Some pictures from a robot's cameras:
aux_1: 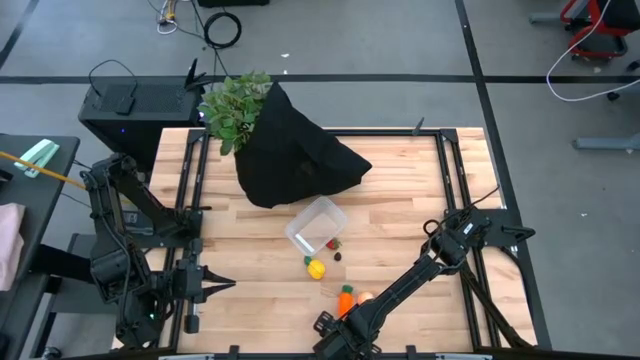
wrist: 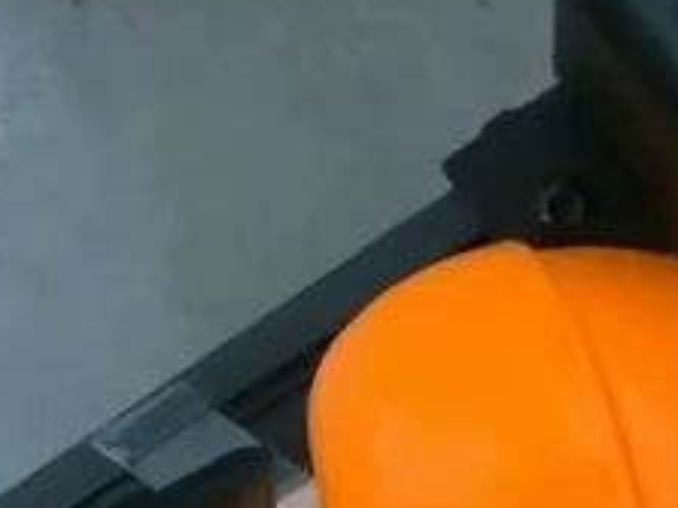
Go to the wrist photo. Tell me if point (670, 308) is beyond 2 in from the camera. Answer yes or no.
yes
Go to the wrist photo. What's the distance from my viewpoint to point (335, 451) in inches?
3.3 in
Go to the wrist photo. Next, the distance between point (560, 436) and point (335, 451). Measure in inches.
0.8 in
